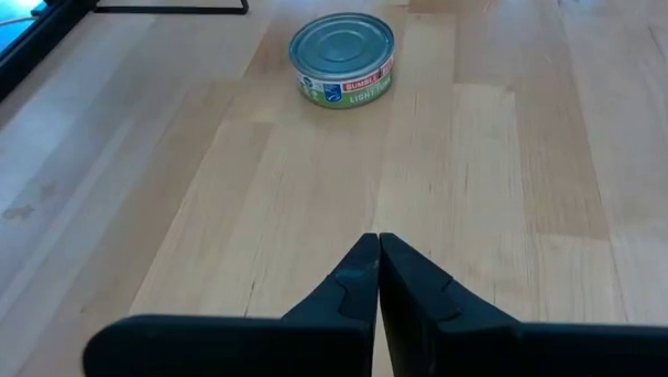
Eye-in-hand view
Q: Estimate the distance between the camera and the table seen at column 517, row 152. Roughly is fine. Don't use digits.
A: Nine inches.
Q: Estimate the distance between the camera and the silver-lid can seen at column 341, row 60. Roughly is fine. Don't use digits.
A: Eleven inches.
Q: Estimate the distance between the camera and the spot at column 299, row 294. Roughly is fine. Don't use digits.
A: Eight inches.
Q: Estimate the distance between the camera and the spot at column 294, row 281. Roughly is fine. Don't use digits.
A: Eight inches.
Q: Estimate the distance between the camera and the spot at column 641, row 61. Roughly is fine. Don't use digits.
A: Ten inches.
